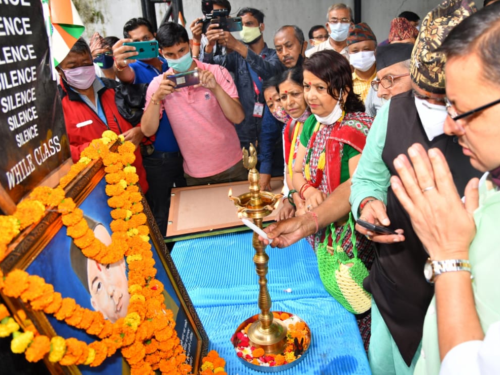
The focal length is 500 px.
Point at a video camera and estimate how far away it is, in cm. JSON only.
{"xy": [216, 13], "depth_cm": 253.1}
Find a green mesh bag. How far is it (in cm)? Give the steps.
Position in the image: (344, 271)
Edge pixels: (329, 226), (356, 313)
Size in the image = √((356 − 329)² + (313 − 226)²) = 91 px
True size ≈ 25.4 cm
Distance = focal length × true size ÷ size in the image = 500 × 25.4 ÷ 91 = 139.6 cm
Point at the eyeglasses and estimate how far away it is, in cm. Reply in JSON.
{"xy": [484, 106], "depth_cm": 73.9}
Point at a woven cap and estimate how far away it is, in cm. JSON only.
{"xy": [434, 39], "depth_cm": 105.1}
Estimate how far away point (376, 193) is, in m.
1.203
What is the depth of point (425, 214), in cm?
81.3
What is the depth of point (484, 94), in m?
0.739
